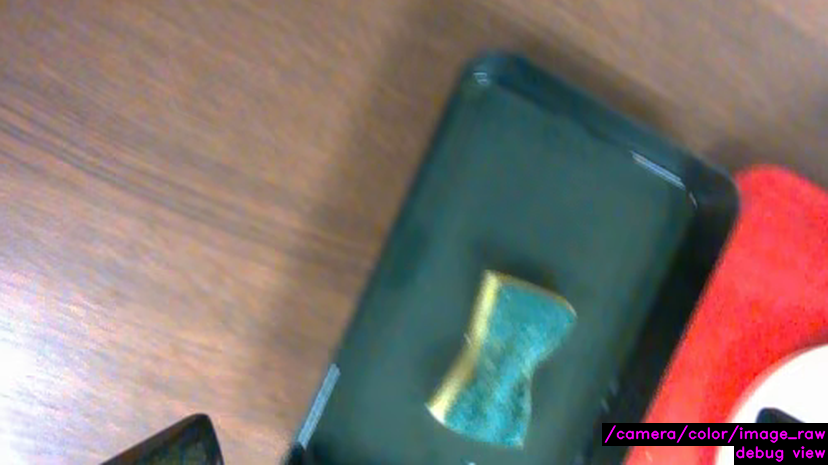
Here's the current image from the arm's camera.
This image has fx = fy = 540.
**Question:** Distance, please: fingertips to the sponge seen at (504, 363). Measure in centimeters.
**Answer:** about 22.0 centimeters

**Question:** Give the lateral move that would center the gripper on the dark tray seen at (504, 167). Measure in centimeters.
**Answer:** right by 1.0 centimeters

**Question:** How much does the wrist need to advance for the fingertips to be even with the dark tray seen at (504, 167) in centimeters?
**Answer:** about 24.5 centimeters

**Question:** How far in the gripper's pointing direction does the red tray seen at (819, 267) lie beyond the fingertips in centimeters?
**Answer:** about 27.5 centimeters

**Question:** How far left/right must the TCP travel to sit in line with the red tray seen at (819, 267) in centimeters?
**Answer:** right by 24.1 centimeters

